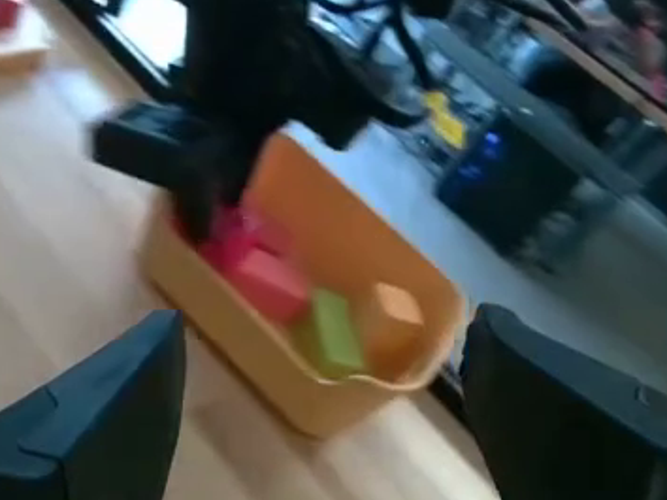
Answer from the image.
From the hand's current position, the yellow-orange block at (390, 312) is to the right.
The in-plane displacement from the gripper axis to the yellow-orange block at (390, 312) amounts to 6.6 centimetres to the right and 13.3 centimetres down.
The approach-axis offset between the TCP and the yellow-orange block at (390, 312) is 25.2 centimetres.
